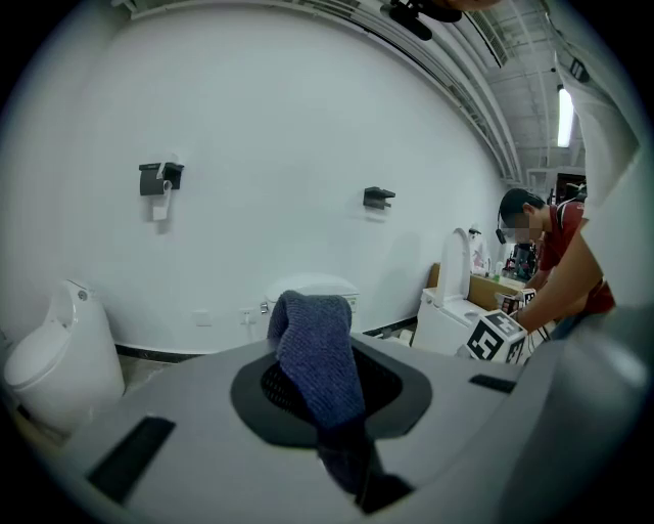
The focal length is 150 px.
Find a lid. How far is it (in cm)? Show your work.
Pixel: (302, 282)
Edges: (268, 289), (347, 282)
Span in the image = sqrt((347 - 268)^2 + (289 - 282)^2) = 79 px
Actual span ≈ 30.9 cm
Distance = focal length * actual span / span in the image = 150 * 30.9 / 79 = 58.7 cm
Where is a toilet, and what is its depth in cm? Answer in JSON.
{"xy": [446, 315], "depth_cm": 79.5}
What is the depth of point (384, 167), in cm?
86.9
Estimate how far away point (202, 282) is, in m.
0.640
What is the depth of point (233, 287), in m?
0.706
